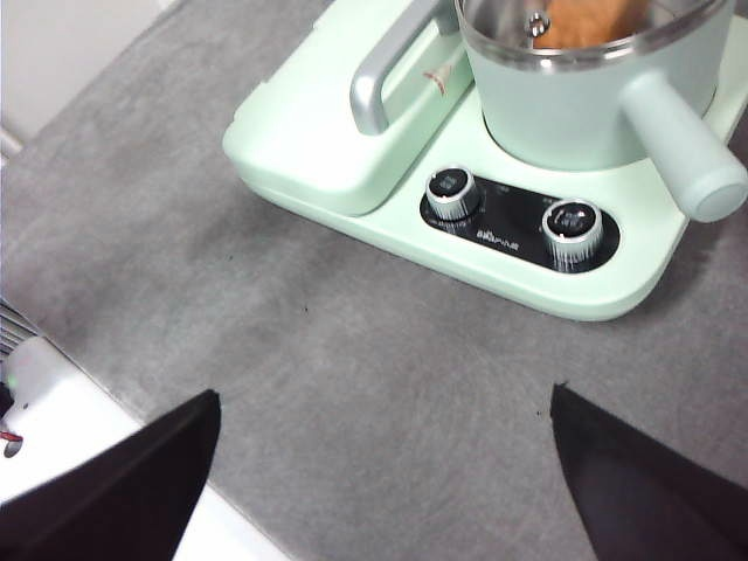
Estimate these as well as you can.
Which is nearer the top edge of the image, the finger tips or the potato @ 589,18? The potato @ 589,18
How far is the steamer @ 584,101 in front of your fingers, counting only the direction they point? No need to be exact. 21 cm
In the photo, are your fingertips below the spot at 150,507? No
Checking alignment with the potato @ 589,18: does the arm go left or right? Right
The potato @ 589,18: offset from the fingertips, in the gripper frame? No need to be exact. Right 12 cm, up 10 cm, forward 23 cm
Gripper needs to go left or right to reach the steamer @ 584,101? Right
